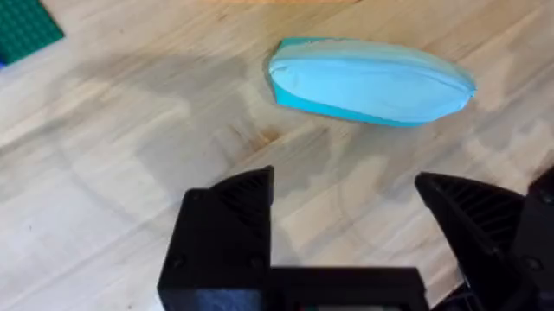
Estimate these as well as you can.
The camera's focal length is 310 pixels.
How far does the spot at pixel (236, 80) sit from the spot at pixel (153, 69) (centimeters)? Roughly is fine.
9 cm

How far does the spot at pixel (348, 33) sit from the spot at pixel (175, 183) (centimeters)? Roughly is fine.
27 cm

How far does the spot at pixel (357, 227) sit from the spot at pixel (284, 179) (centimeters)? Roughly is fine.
13 cm

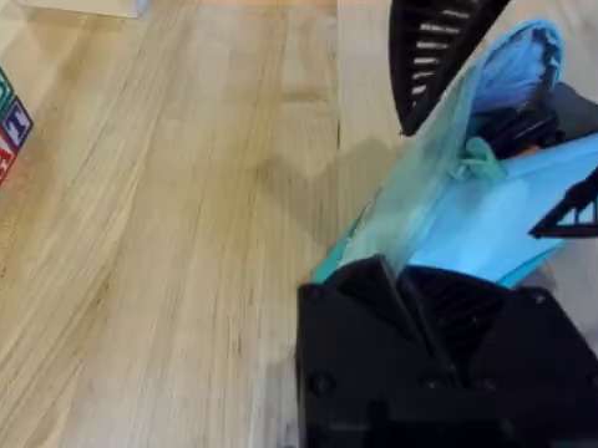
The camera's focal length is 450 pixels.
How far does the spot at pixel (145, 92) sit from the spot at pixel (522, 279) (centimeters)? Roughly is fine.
30 cm

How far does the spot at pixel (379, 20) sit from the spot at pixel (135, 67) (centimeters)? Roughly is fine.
22 cm

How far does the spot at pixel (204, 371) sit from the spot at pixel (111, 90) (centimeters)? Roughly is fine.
24 cm

